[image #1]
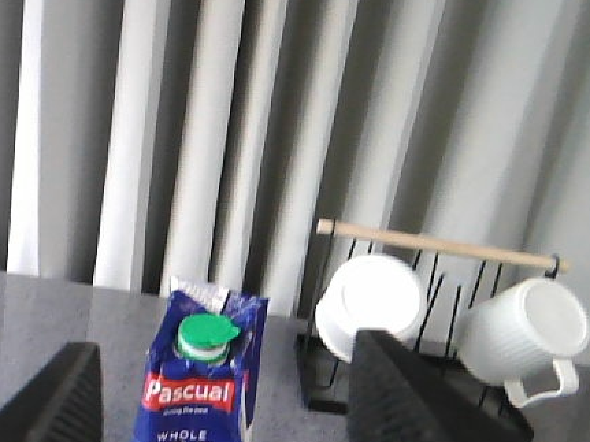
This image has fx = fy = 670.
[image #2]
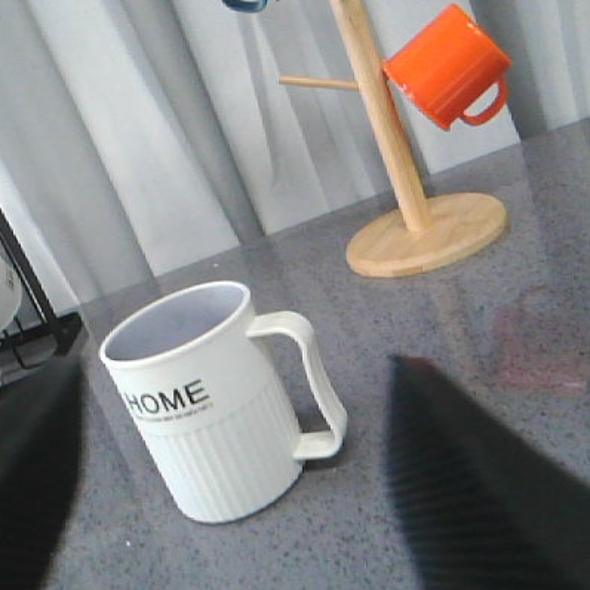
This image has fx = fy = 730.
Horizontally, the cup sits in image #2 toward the left.
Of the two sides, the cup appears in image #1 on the right.
